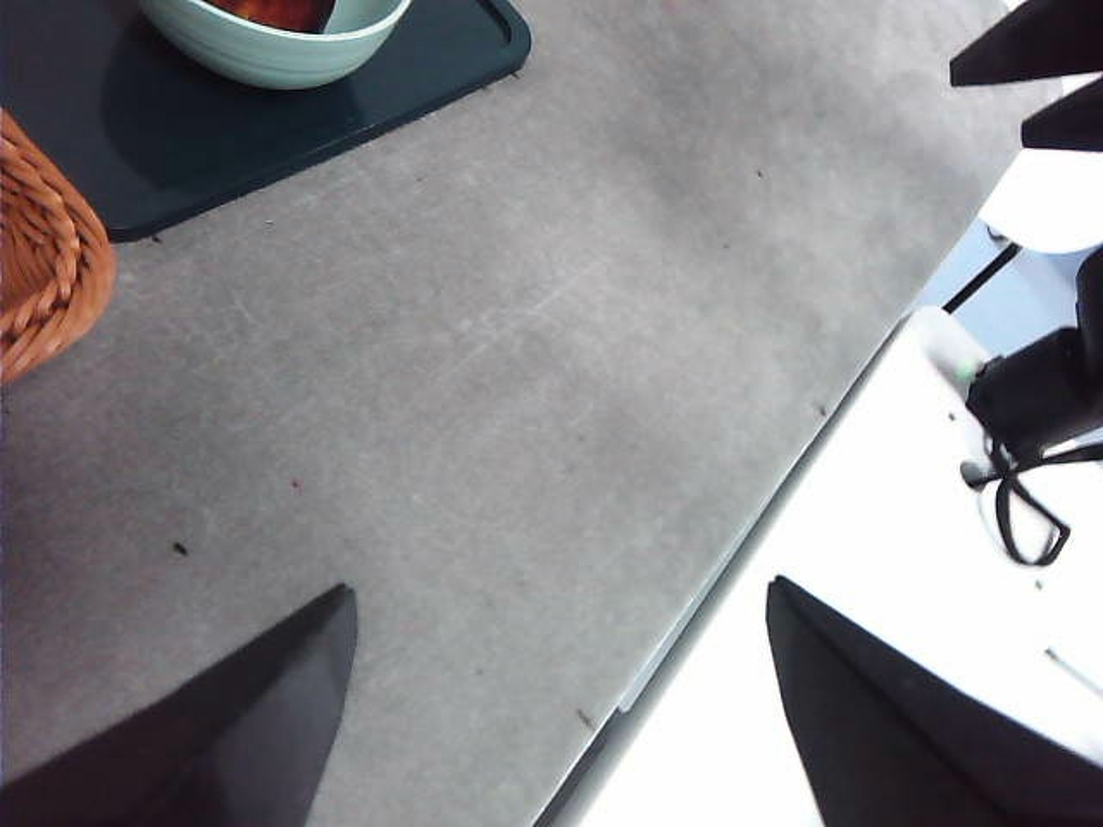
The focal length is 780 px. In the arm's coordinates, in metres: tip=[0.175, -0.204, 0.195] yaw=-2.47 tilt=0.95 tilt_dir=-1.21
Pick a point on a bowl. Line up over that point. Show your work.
Bowl: at (278, 50)
Going straight down, the gripper lands at: (363, 747)
Gap right in the picture ≈ -0.075 m
Gap up in the picture ≈ 0.237 m
Picture right, in the arm's axes = (cos(yaw), sin(yaw)) = (cos(-2.47), sin(-2.47)) = (-0.783, -0.622)
Picture up, in the arm's axes = (-sin(yaw), cos(yaw)) = (0.622, -0.783)
Move = gap right * picture right + gap up * picture up = -0.075 * (-0.783, -0.622) + 0.237 * (0.622, -0.783) = (0.206, -0.139) m
Goal = tip + move = (0.175, -0.204) + (0.206, -0.139) = (0.381, -0.343) m
Distance to move = sqrt(0.206^2 + (-0.139)^2) = 0.249 m
Lined up already (within 0.02 m)? 0.249 >= 0.02, so no
